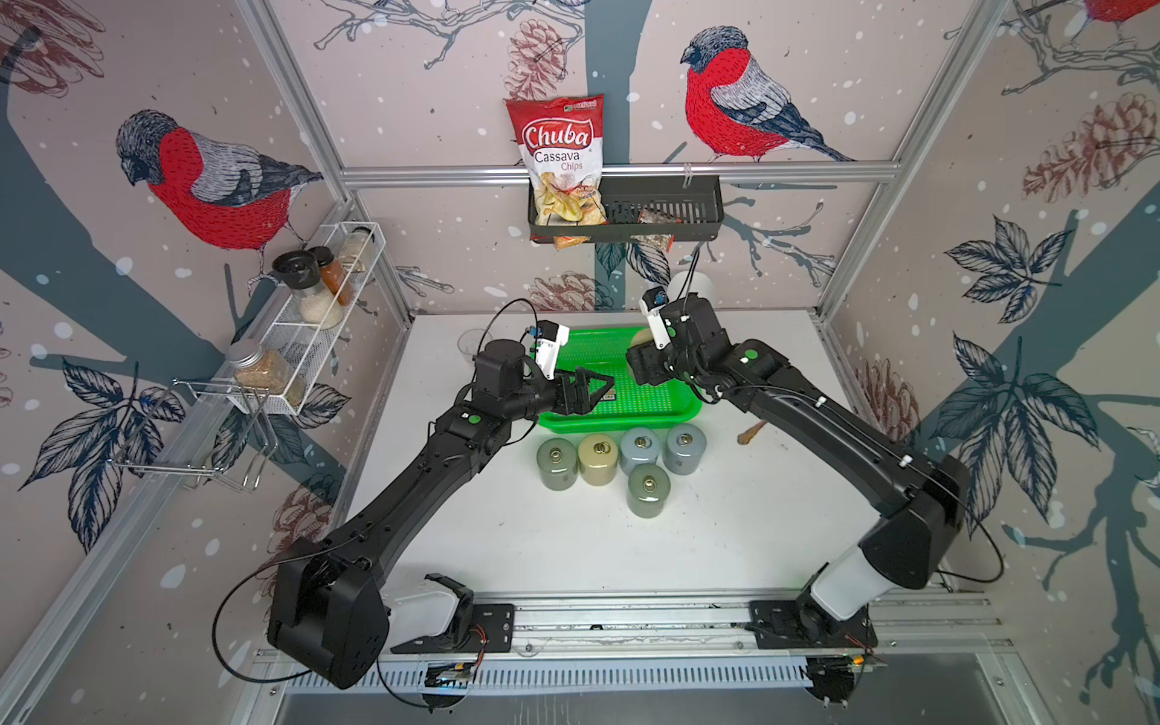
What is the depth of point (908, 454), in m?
0.446
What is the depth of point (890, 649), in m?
0.725
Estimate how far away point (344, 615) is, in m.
0.390
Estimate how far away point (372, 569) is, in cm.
41.5
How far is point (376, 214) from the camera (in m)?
1.045
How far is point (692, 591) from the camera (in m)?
0.800
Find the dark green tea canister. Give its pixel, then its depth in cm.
(557, 458), 84.8 cm
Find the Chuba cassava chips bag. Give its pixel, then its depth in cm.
(569, 190), 87.5 cm
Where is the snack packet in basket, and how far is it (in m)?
(646, 216), 0.925 m
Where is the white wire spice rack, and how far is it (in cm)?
(353, 250), 85.4 cm
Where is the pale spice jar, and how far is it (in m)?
(354, 252), 0.851 m
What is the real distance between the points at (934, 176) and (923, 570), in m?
0.866
